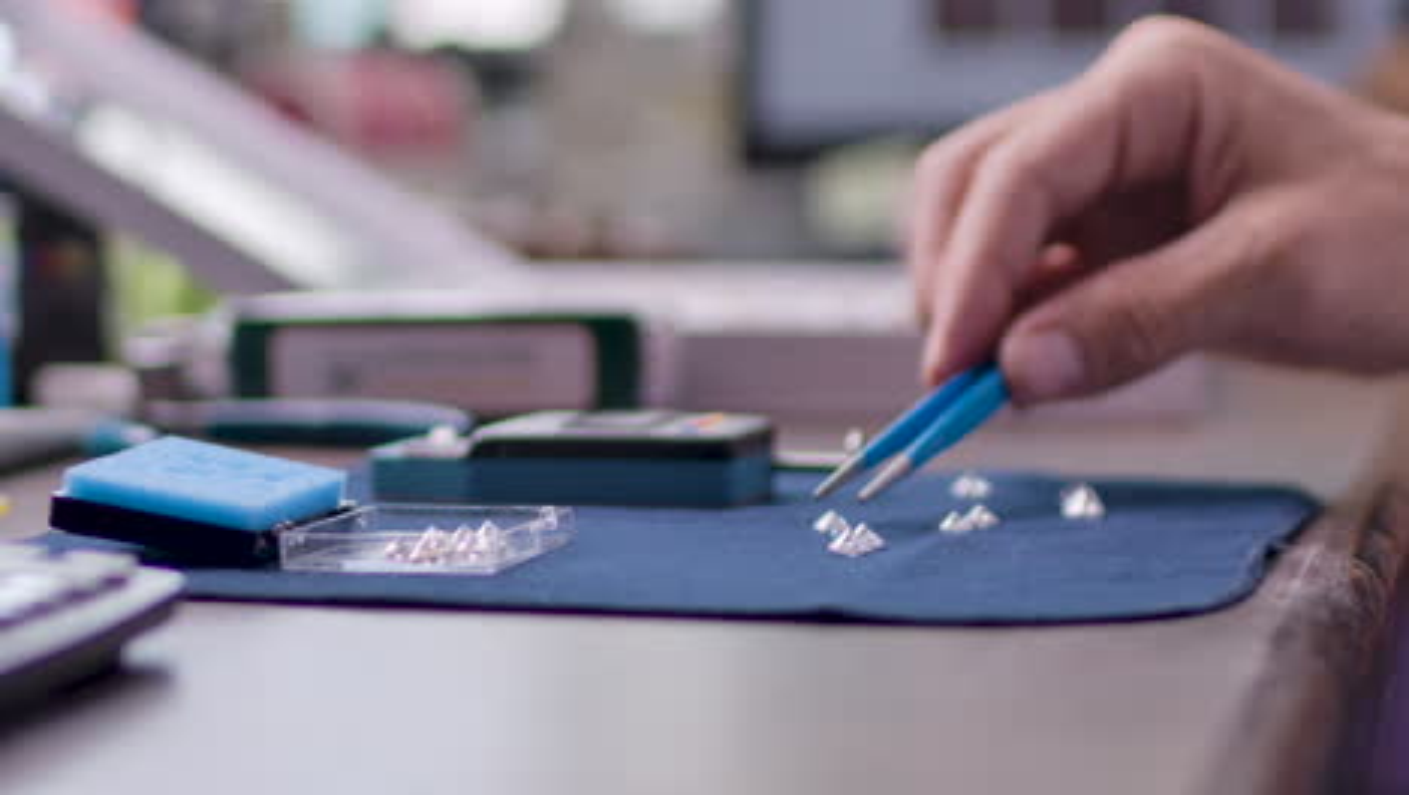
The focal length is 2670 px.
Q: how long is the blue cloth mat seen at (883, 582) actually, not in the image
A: 28.8 cm.
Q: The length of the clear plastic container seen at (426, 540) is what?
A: 6.8 cm.
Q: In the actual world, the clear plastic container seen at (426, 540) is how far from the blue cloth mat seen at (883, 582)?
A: 10.7 cm.
